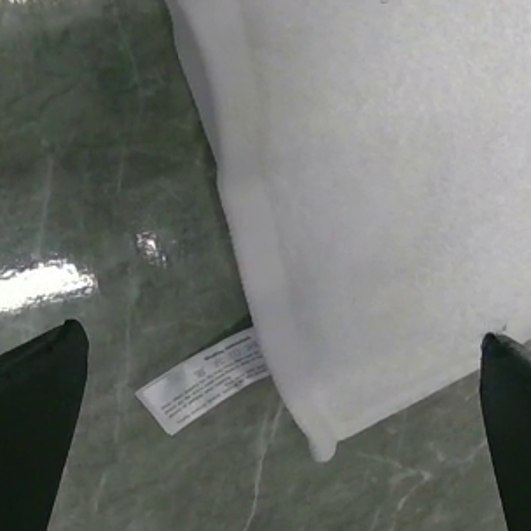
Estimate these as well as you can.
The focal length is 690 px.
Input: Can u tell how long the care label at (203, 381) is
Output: It's 5.1 cm long.
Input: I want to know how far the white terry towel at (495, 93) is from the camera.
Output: Approximately 28.8 cm.
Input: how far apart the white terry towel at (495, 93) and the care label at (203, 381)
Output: Approximately 17.2 cm.
